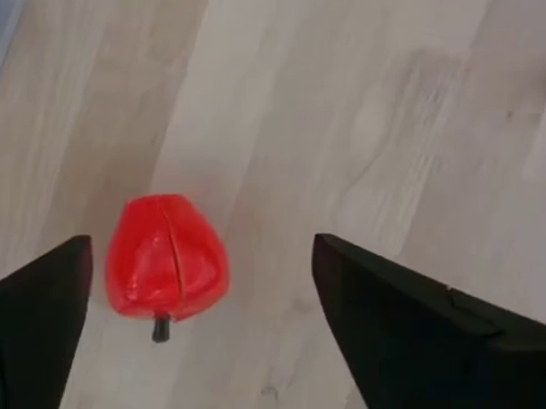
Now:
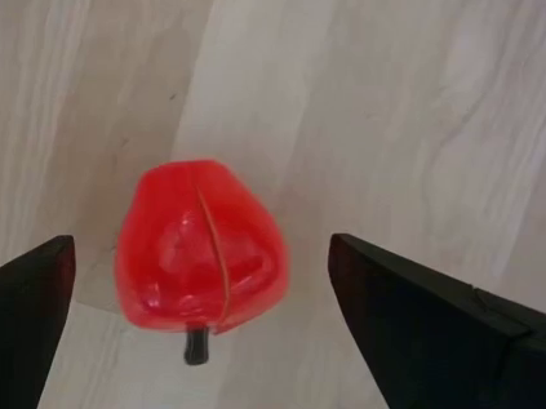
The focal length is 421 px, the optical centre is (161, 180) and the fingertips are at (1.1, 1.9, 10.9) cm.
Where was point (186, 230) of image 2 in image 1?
[156, 245]
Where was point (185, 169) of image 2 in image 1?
[157, 201]
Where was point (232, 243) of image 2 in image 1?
[188, 256]
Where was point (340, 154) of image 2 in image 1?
[275, 188]
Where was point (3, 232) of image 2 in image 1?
[17, 237]
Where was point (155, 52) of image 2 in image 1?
[142, 104]
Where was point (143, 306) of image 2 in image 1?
[125, 299]
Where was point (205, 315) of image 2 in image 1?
[168, 307]
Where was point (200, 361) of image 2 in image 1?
[163, 340]
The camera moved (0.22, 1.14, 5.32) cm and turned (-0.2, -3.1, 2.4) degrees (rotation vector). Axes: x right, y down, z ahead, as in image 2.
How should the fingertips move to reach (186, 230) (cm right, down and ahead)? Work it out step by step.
In image 1: (156, 245)
Lens distortion: small
With the camera's turn undone = (156, 245) rotated by (0.2, 3.1, -2.4) degrees = (181, 243)
Disparity in y = 243 - 230 = 13 px
Pixels from centre = 243 - 180 = 63 px
Depth = (focal length * move down - pixels from centre * move ahead) / disparity = (421 * 1.14 - 63 * 5.32) / 13 = (479.94 - 335.16) / 13 = 144.78 / 13 = 11.1 cm
Right of the camera = (x - centre x) * depth / focal length = (186 - 161) * 11.1 / 421 = 0.7 cm
Down from the camera = (y - centre y) * depth / focal length = (230 - 180) * 11.1 / 421 = 1.3 cm
Offset = (right, down, depth) - fingertips = (0.7, 1.3, 11.1) - (1.1, 1.9, 10.9) = (-0.4, -0.6, 0.2) cm
If I closed now, would that point be between the fingertips? yes
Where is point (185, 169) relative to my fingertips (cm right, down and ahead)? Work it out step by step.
In image 1: (157, 201)
Lens distortion: small
With the camera's turn undone = (157, 201) rotated by (0.2, 3.1, -2.4) degrees = (181, 199)
Disparity in y = 199 - 169 = 30 px
Pixels from centre = 199 - 180 = 19 px
Depth = (focal length * move down - pixels from centre * move ahead) / disparity = (421 * 1.14 - 19 * 5.32) / 30 = (479.94 - 101.08) / 30 = 378.86 / 30 = 12.6 cm
Right of the camera = (x - centre x) * depth / focal length = (185 - 161) * 12.6 / 421 = 0.7 cm
Down from the camera = (y - centre y) * depth / focal length = (169 - 180) * 12.6 / 421 = -0.3 cm
Offset = (right, down, depth) - fingertips = (0.7, -0.3, 12.6) - (1.1, 1.9, 10.9) = (-0.4, -2.2, 1.7) cm
If I closed now, would that point be between the fingertips? no
